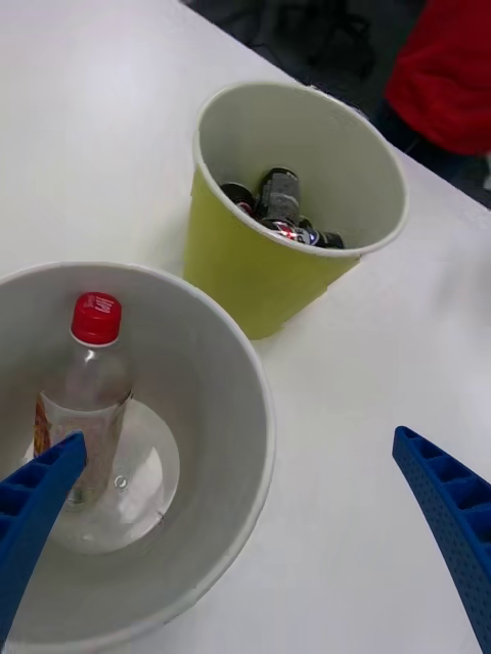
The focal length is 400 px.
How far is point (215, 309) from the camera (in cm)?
26.3
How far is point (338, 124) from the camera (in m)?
0.418
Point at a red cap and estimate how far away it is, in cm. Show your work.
Pixel: (92, 319)
Opposite edges: (74, 315), (119, 322)
Size in the image = √((119 − 74)² + (322 − 315)²) = 46 px
Actual size ≈ 2.8 cm
Distance from the camera = focal length × actual size ÷ size in the image = 400 × 2.8 ÷ 46 = 24.3 cm
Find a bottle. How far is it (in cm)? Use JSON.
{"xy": [92, 384], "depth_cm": 26.3}
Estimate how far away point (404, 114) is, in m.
1.093
